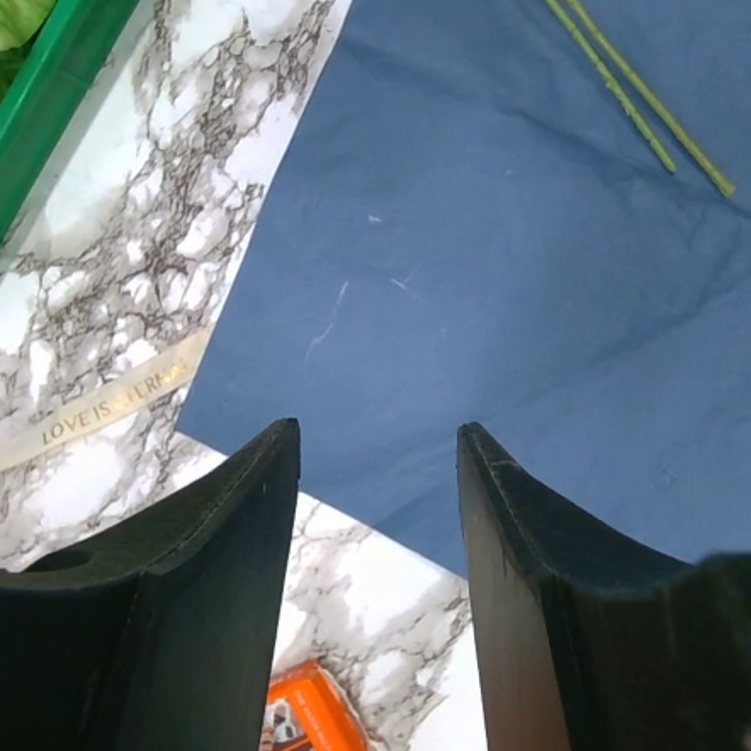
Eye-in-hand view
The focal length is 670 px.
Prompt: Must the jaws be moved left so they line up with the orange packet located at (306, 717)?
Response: yes

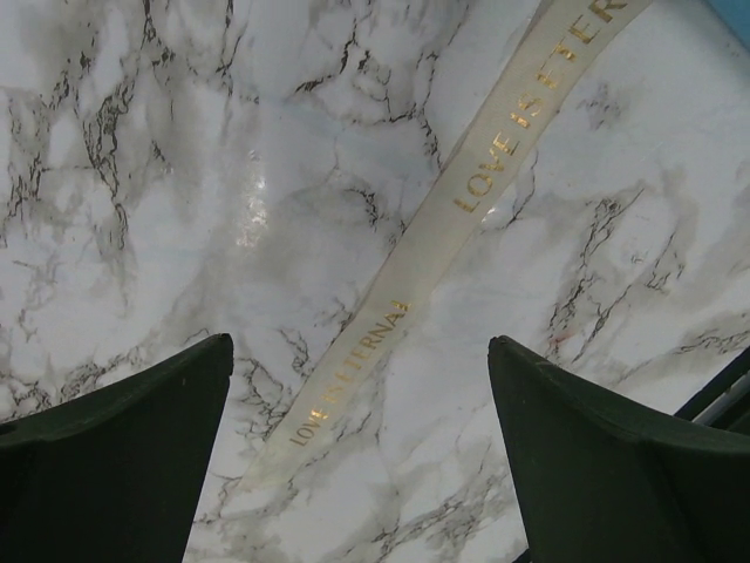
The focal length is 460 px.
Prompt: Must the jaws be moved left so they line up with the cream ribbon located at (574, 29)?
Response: no

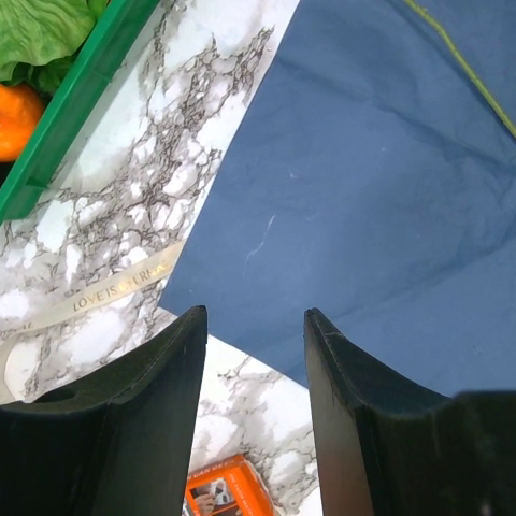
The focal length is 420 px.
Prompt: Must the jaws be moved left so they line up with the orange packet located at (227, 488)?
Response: yes

